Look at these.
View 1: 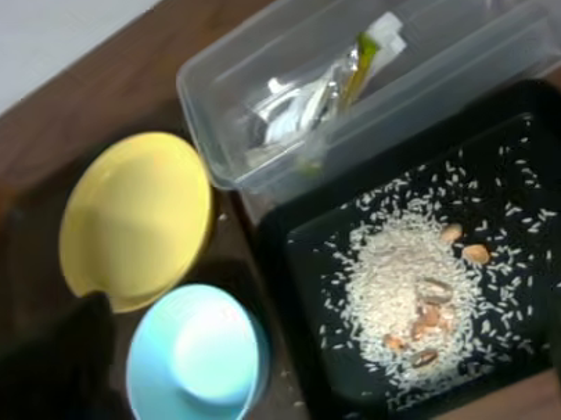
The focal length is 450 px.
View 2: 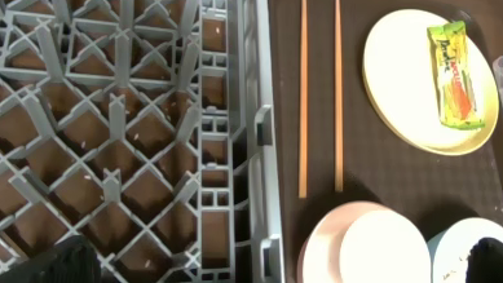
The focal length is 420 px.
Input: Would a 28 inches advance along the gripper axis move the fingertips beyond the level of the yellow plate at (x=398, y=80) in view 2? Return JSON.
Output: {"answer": true}
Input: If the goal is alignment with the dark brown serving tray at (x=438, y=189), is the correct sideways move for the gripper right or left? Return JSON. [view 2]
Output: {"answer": "right"}
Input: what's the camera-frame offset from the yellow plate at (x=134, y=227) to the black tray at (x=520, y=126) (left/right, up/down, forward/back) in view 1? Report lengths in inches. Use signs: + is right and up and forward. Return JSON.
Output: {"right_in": 14.1, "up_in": 3.7, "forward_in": -4.0}
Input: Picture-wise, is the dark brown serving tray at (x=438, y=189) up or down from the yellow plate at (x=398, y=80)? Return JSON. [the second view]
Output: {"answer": "down"}
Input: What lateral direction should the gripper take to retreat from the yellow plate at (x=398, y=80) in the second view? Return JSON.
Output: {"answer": "left"}
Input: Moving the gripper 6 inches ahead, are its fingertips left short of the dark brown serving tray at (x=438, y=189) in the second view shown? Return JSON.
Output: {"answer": true}
